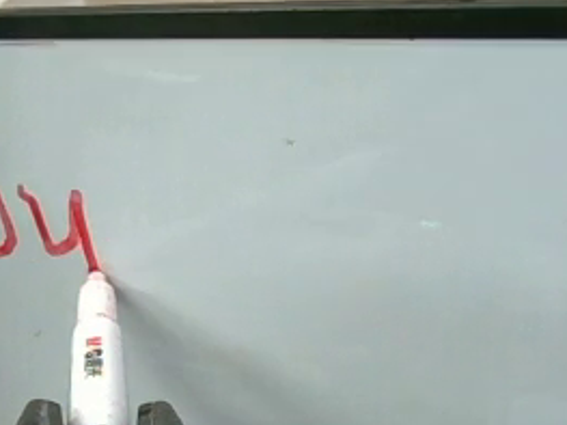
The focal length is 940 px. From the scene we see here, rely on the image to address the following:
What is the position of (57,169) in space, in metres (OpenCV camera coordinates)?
(-0.048, -0.009, 0.196)

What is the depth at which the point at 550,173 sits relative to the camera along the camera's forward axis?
0.156 meters

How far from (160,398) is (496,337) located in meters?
0.077

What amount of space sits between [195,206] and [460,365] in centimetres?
5.8

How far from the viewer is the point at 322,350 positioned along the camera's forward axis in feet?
0.612

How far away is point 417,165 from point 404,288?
2.4cm

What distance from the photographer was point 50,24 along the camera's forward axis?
0.598 ft

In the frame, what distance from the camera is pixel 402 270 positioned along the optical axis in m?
0.173

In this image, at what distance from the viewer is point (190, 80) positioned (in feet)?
0.574

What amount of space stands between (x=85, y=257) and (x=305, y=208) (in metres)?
0.055

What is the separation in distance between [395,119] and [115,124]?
56 mm

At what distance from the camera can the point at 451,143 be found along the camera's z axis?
6.33 inches

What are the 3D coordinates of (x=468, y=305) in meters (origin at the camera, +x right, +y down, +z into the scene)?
(0.032, 0.017, 0.171)

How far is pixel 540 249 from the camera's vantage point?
0.531 feet

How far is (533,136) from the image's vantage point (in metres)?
0.156

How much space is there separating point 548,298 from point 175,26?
3.13 inches

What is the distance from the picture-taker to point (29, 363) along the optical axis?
223 millimetres

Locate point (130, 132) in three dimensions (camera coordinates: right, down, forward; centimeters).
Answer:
(-3.0, -1.6, 18.5)
